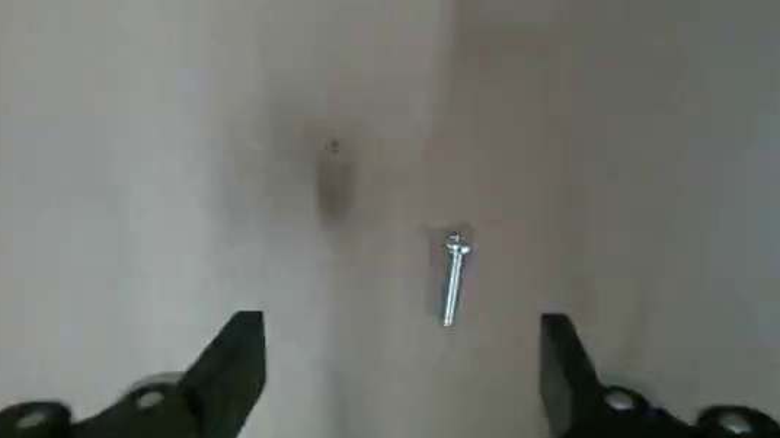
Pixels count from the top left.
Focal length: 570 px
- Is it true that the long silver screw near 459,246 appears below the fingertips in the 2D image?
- No
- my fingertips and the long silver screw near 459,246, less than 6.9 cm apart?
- Yes
